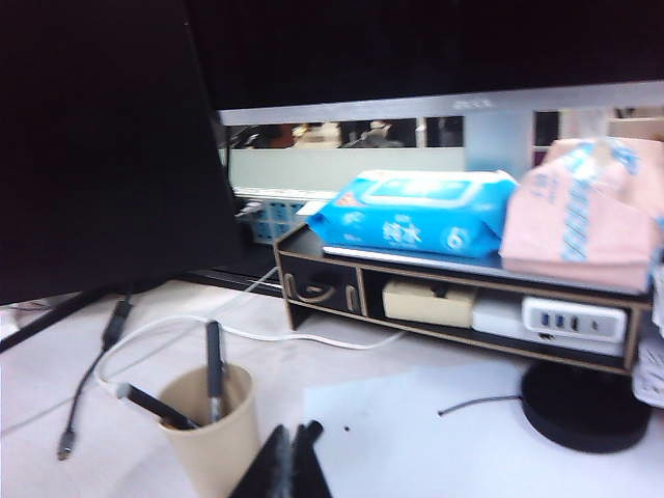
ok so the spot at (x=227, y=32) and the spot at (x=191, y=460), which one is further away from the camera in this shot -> the spot at (x=227, y=32)
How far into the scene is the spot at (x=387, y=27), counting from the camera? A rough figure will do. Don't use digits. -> forty-four centimetres
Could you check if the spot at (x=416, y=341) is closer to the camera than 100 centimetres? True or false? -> true
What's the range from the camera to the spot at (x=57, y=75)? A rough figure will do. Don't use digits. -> fifty-three centimetres
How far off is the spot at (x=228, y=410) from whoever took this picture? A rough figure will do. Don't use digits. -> thirty-eight centimetres
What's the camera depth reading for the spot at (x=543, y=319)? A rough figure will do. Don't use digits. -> forty-one centimetres
